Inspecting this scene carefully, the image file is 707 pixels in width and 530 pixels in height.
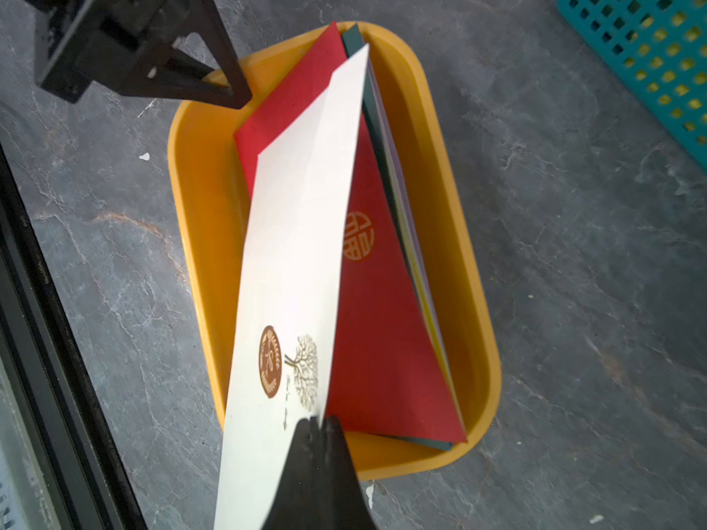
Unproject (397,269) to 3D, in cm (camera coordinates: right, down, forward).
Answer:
(2.0, 0.2, 14.7)

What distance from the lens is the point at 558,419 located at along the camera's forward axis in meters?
0.229

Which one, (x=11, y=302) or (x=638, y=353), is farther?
(x=11, y=302)

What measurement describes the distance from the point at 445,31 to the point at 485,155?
0.332ft

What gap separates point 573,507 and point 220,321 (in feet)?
0.876

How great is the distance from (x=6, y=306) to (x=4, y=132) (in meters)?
0.169

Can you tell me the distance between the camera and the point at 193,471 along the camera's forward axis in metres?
0.237

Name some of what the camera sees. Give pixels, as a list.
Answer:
- red envelope (388, 350)
- white envelope (296, 253)

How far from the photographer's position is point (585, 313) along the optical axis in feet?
0.762

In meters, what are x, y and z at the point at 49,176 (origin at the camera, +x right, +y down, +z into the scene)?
(-0.302, -0.082, 0.259)

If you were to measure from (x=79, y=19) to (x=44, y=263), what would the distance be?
0.887ft

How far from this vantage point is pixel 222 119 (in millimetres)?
203

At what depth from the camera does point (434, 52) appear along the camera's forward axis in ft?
0.813

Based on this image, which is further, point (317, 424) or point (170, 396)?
point (170, 396)

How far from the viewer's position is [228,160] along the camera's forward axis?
219 millimetres

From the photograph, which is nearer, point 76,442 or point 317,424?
point 317,424

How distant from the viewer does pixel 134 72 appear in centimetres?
12.7

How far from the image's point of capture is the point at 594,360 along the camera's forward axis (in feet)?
0.755
